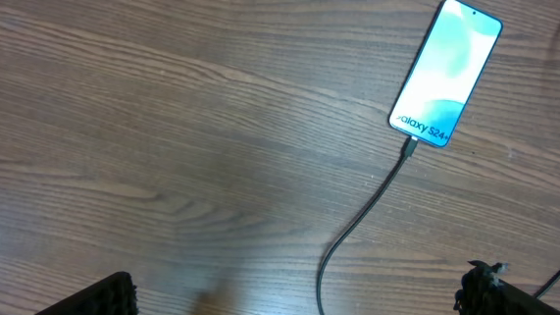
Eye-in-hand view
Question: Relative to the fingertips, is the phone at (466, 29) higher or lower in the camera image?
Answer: higher

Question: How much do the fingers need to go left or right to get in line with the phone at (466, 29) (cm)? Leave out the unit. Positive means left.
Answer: -20.1

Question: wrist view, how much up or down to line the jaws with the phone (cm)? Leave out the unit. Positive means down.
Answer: -6.5

